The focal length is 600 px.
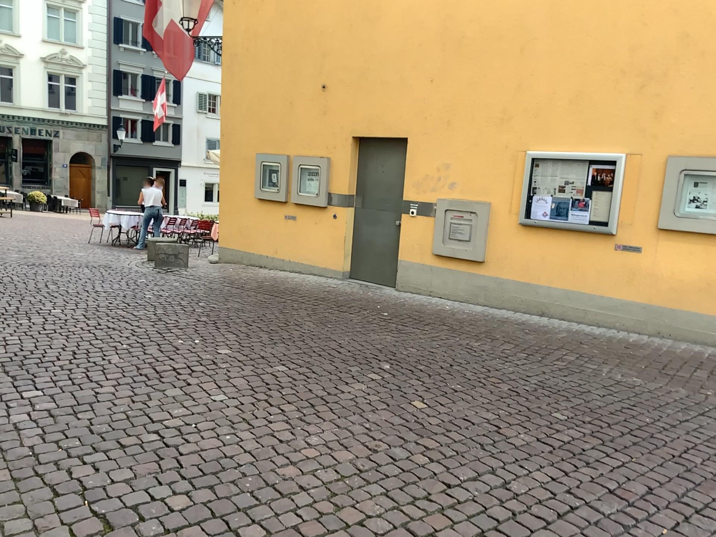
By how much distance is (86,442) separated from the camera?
2.94 m

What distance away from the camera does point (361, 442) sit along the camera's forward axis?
3215mm

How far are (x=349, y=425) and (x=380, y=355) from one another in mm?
1544

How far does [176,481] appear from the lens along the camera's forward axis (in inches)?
104

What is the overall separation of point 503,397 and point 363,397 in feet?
3.27

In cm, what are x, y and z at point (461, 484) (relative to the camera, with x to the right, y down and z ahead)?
(52, 101, 281)

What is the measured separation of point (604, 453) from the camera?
3.27m

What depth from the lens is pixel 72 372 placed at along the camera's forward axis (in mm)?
3943

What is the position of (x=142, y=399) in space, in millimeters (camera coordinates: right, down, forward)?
(-1240, 776, 3527)

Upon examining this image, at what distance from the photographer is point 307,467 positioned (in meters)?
2.88

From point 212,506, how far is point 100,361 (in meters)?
2.16

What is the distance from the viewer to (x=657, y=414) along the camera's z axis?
3.98 metres

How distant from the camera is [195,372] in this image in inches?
162

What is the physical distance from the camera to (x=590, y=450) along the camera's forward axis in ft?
10.8

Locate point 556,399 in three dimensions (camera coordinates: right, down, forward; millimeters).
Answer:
(1419, 910, 4137)
